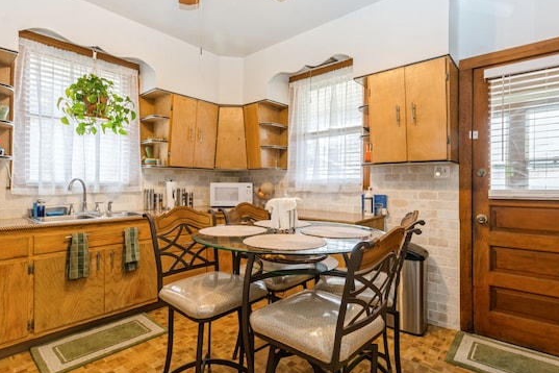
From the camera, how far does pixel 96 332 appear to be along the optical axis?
2.62 metres

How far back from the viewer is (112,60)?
3.34 meters

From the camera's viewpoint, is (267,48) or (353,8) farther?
(267,48)

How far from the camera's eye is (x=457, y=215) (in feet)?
8.82

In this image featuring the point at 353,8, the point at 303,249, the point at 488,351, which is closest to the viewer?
the point at 303,249

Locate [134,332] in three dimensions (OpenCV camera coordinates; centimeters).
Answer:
(-117, 119, 263)

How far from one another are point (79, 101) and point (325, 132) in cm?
235

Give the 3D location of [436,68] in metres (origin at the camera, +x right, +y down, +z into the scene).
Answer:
(1.23, -0.93, 2.51)

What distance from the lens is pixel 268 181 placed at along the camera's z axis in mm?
4168

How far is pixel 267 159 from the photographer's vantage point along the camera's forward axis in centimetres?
390

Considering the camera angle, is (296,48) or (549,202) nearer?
(549,202)

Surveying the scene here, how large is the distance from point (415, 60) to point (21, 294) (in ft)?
11.4

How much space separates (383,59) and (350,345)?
2.43 metres

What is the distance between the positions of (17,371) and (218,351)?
4.19ft

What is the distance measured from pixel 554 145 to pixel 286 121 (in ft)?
8.64

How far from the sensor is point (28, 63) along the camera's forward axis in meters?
2.80

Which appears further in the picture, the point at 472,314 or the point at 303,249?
the point at 472,314

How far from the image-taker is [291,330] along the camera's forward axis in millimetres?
1323

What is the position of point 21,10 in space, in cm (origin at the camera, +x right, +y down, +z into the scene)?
(-206, -140, 255)

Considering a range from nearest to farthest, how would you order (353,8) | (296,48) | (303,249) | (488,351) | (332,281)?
(303,249)
(332,281)
(488,351)
(353,8)
(296,48)

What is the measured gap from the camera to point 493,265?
2572 millimetres

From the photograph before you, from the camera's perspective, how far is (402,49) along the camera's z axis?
2.72m

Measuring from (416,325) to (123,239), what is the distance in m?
2.56
